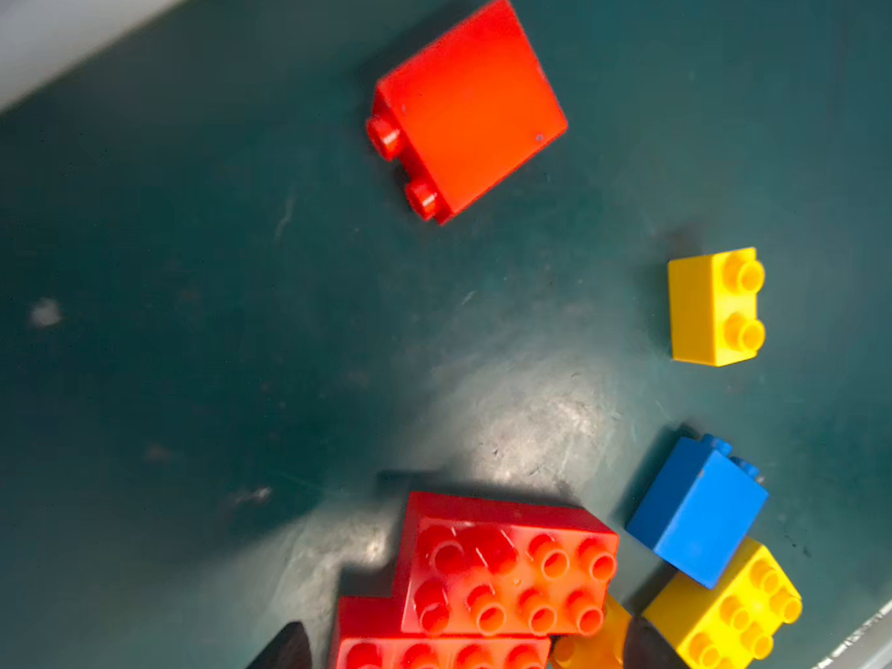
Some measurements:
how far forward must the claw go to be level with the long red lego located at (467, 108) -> Around 5.7 centimeters forward.
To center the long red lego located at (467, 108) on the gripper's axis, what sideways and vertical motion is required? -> Move the gripper 0.2 centimeters right and 9.4 centimeters up.
